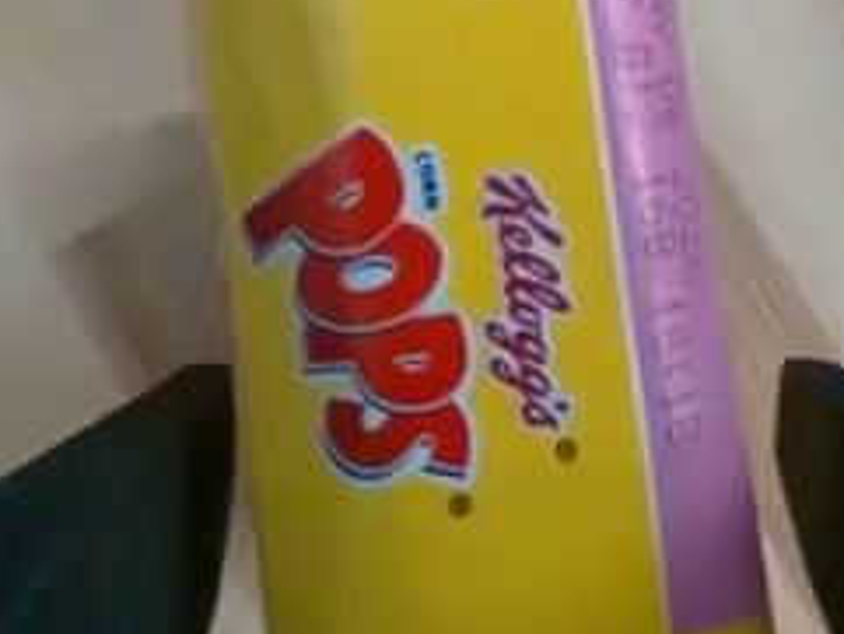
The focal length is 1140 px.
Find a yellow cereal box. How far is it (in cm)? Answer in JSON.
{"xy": [513, 565], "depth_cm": 8.3}
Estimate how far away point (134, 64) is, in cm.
20.6
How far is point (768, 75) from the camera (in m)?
0.228
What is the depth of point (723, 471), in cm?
8.8
